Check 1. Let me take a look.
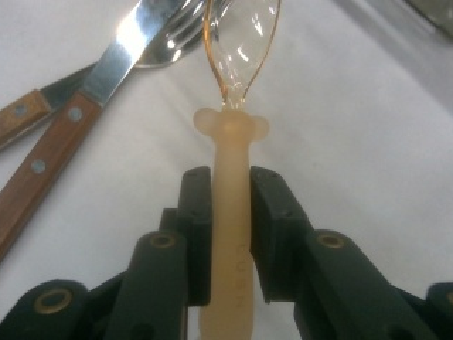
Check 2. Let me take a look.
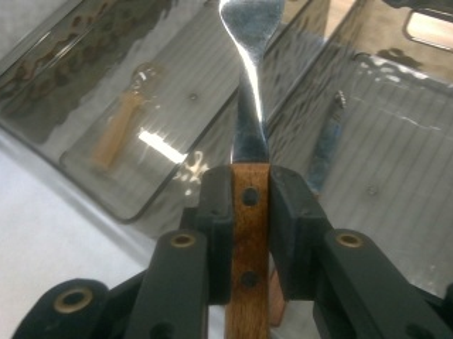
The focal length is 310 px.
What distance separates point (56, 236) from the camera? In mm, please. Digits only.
265
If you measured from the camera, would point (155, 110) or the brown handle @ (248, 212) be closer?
brown handle @ (248, 212)
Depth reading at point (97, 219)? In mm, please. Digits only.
267
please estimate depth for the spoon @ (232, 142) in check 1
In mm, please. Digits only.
83
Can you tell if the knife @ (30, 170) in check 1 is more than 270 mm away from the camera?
no
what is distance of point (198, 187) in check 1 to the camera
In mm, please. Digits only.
81
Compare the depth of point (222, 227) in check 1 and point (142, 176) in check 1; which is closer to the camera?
point (222, 227) in check 1
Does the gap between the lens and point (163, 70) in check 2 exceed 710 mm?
no
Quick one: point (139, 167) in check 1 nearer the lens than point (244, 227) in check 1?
no
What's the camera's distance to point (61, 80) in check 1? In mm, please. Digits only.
135
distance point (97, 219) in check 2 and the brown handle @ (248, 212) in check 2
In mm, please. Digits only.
219
